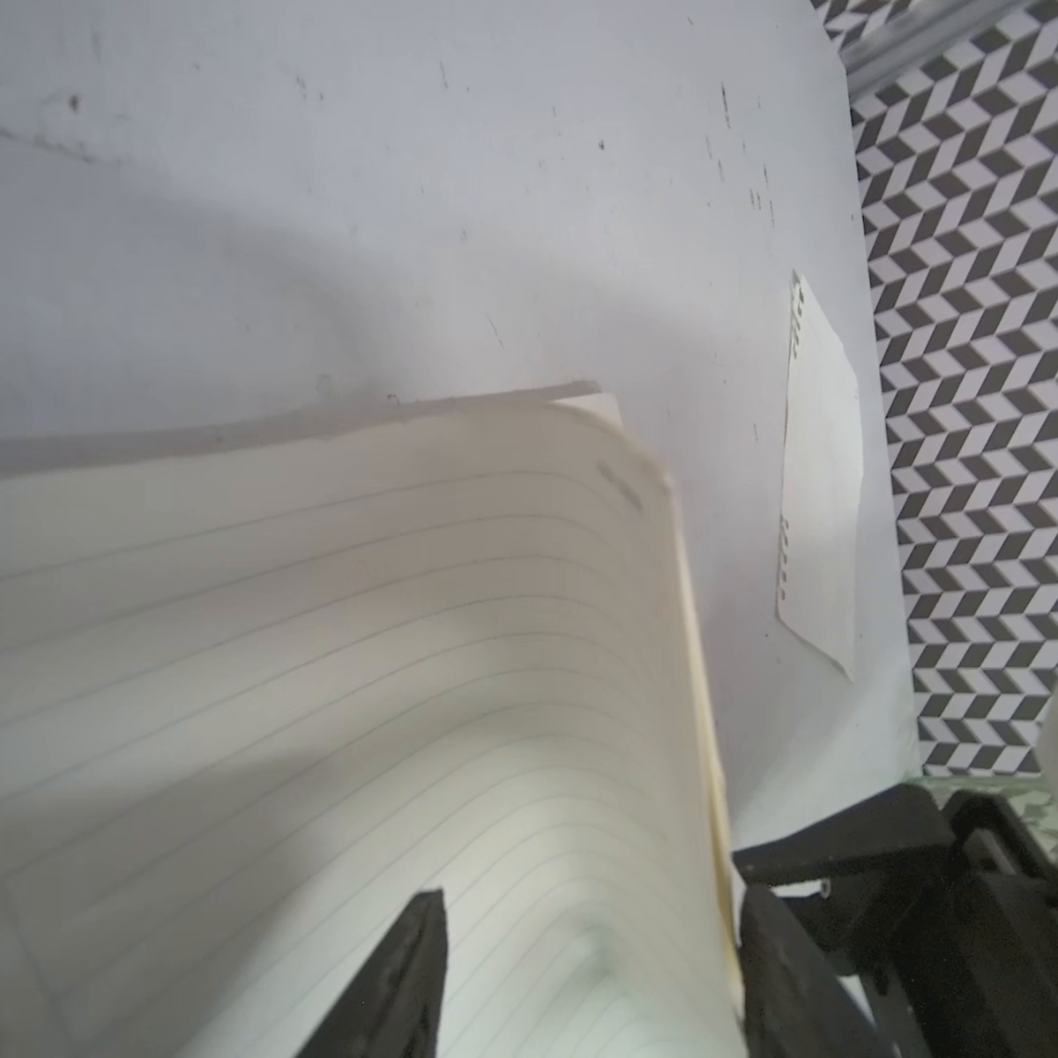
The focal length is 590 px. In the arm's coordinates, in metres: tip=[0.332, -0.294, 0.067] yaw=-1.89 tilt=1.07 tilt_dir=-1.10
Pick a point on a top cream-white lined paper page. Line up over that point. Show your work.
Top cream-white lined paper page: at (197, 703)
Spot straight below the gripper: (392, 849)
Offset right in the image ≈ -0.041 m
Offset up in the image ≈ 0.028 m
Image right, in the arm's axes = (cos(yaw), sin(yaw)) = (cos(-1.89), sin(-1.89)) = (-0.314, -0.949)
Image up, in the arm's axes = (-sin(yaw), cos(yaw)) = (0.949, -0.314)
Move = offset right · image right + offset up · image up = -0.041 · (-0.314, -0.949) + 0.028 · (0.949, -0.314) = (0.039, 0.030) m
New position = tip + move = (0.332, -0.294) + (0.039, 0.030) = (0.371, -0.264) m
Distance to move = √(0.039² + 0.030²) = 0.049 m
Lined up to begin with (within 0.02 m)? 0.049 ≥ 0.02, so no
